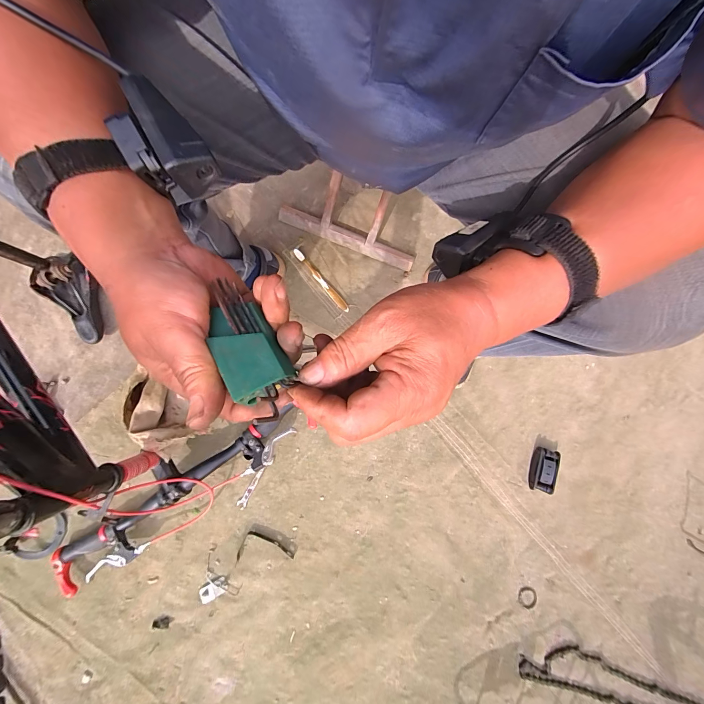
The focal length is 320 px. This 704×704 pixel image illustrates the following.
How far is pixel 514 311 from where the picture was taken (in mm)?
200

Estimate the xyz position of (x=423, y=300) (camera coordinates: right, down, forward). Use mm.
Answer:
(42, -30, 189)

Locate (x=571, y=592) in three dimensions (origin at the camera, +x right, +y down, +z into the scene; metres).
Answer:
(0.424, 0.464, 0.618)

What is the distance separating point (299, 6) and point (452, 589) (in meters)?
0.809

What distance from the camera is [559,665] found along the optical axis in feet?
1.930

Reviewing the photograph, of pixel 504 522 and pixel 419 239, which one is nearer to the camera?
pixel 504 522

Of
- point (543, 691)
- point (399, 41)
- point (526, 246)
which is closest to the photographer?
point (399, 41)

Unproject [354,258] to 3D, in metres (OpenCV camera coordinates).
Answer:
(0.005, -0.217, 0.742)

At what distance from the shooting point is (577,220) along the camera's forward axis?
0.205 meters

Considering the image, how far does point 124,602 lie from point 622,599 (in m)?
0.953

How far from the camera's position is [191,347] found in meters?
0.174

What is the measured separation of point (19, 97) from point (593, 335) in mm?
452

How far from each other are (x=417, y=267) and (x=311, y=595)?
0.717 metres

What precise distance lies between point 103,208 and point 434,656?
32.27 inches

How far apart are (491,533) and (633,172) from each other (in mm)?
658

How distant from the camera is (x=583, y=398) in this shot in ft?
2.289

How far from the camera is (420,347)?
176 millimetres

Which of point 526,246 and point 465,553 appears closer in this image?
point 526,246

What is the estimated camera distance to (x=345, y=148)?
28.0 centimetres

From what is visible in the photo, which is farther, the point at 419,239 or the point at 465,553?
the point at 419,239

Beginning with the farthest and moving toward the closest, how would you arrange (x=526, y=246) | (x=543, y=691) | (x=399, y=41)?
(x=543, y=691), (x=526, y=246), (x=399, y=41)

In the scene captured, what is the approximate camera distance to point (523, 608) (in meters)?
0.614

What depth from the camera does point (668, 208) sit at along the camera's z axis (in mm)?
192
